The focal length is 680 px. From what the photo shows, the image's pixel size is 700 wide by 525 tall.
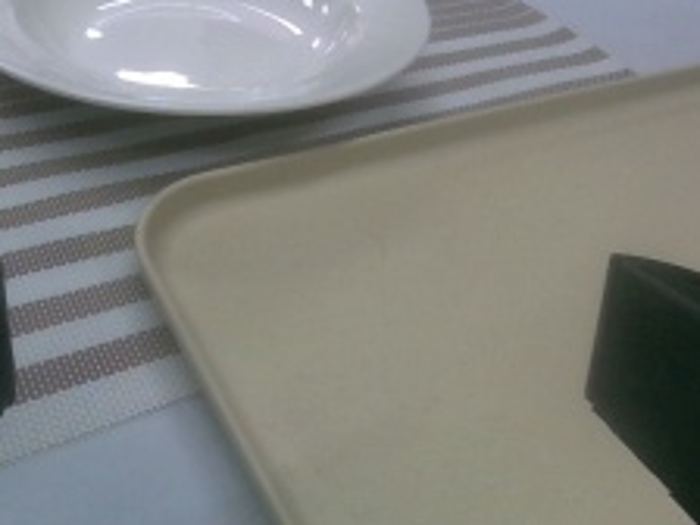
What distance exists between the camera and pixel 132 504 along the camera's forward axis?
157 millimetres

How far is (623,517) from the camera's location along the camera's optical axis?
0.611 ft

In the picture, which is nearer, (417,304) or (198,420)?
(198,420)

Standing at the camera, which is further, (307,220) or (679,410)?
(307,220)

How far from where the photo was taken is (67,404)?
6.68 inches

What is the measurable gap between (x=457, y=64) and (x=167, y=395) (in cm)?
24.0

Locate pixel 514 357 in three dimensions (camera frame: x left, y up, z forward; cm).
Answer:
(-4.8, -2.8, 21.6)

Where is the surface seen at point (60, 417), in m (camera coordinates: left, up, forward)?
(0.075, -0.040, 0.167)

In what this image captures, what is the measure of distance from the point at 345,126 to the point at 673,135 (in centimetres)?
15.1

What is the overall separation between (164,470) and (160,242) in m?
0.076

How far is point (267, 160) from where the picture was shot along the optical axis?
239 millimetres

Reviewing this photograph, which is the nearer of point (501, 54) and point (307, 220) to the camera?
point (307, 220)

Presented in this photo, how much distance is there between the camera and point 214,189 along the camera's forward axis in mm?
227

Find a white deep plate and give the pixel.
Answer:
(185,1)

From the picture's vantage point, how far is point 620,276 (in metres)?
0.095

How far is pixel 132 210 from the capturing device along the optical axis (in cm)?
22.7

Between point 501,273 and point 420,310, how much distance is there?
37mm

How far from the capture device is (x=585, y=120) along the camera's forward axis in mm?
322
